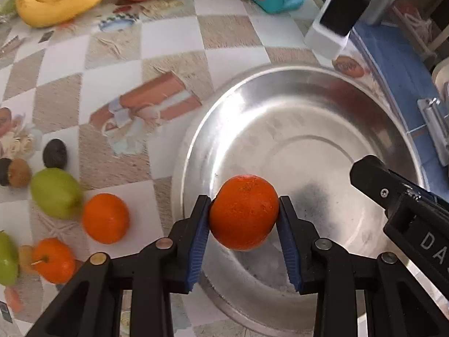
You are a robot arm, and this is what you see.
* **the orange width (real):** 3.2 cm
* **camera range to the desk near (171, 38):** 21.7 cm
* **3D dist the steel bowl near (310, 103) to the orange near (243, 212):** 14.7 cm
